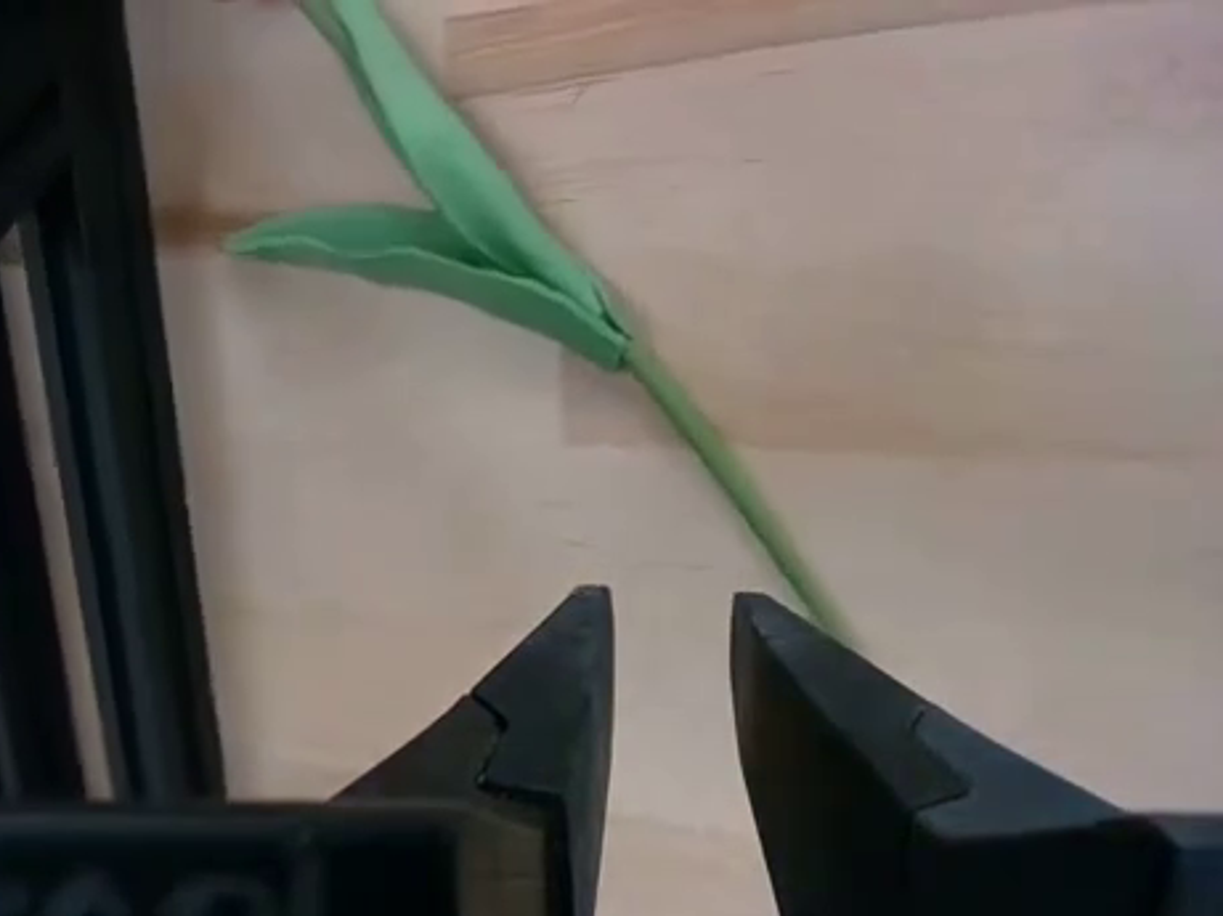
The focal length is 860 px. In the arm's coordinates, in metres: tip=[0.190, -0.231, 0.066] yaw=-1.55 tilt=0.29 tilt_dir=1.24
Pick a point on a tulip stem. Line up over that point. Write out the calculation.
Tulip stem: pixel (736, 500)
Going straight down, the gripper lands at: (748, 494)
Error right in the image ≈ -0.002 m
Error up in the image ≈ -0.001 m
Image right, in the arm's axes = (cos(yaw), sin(yaw)) = (cos(-1.55), sin(-1.55)) = (0.021, -1.000)
Image up, in the arm's axes = (-sin(yaw), cos(yaw)) = (1.000, 0.021)
Move = error right × image right + error up × image up = -0.002 × (0.021, -1.000) + (-0.001) × (1.000, 0.021) = (-0.001, 0.002) m
New position = tip + move = (0.190, -0.231) + (-0.001, 0.002) = (0.189, -0.229) m
Distance to move = √((-0.001)² + 0.002²) = 0.002 m
Lined up to begin with (within 0.02 m)? 0.002 < 0.02, so yes
